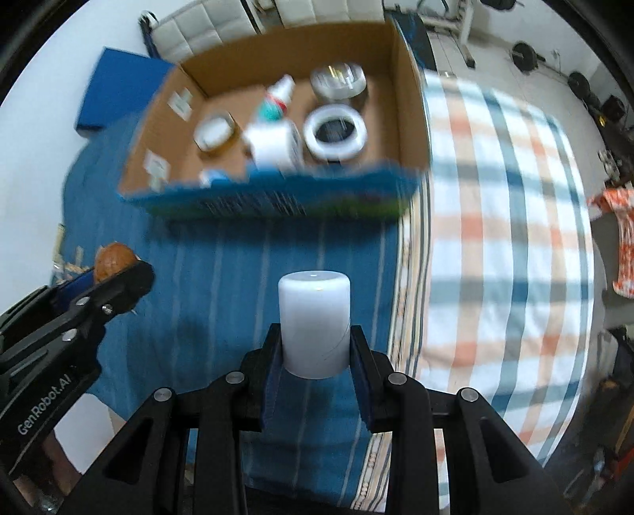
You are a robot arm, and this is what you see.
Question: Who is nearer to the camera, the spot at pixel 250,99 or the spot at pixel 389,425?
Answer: the spot at pixel 389,425

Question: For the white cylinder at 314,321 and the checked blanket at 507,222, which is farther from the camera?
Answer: the checked blanket

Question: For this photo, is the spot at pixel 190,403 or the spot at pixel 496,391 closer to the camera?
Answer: the spot at pixel 190,403

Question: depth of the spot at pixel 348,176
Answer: 18.0 cm

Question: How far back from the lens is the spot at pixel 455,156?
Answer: 24.3 cm

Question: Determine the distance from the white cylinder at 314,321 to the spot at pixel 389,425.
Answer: 5.1 cm

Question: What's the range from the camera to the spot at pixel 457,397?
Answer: 6.4 cm

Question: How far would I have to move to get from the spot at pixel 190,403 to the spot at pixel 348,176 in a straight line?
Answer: 17.8 cm

